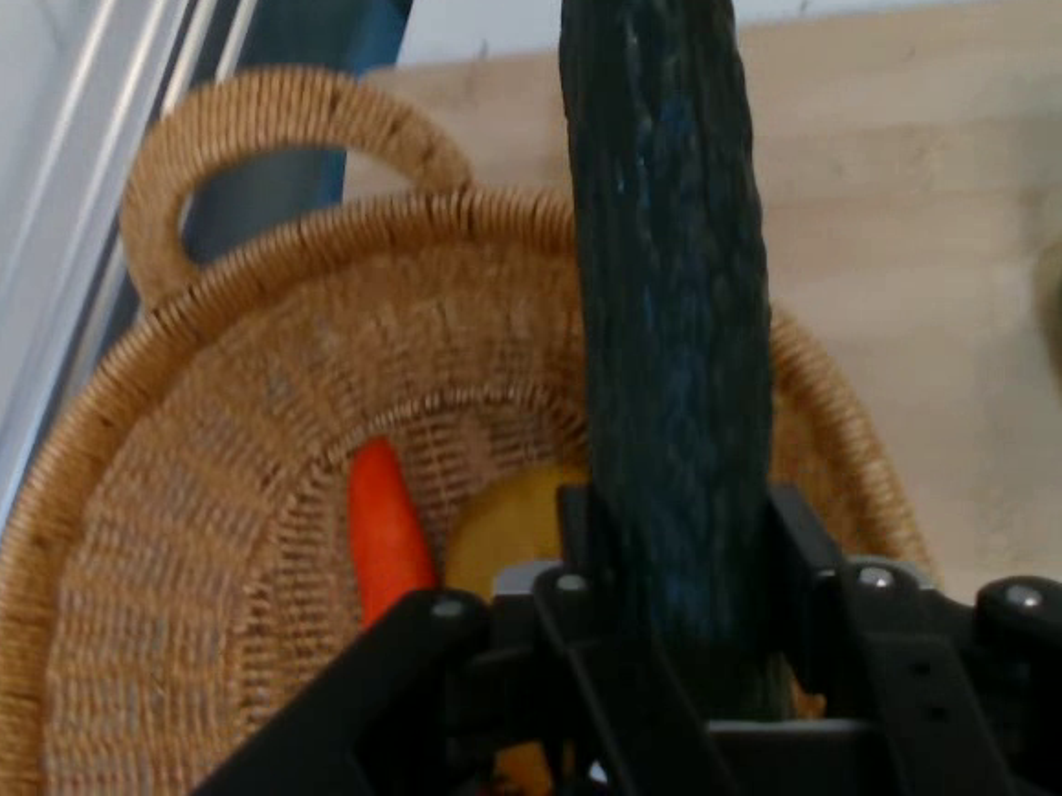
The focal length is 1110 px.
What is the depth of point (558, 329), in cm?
35.5
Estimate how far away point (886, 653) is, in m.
0.112
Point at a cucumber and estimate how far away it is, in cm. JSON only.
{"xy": [668, 281], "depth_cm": 15.1}
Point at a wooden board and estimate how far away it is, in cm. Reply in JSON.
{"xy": [918, 191], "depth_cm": 35.5}
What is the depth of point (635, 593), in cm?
15.5
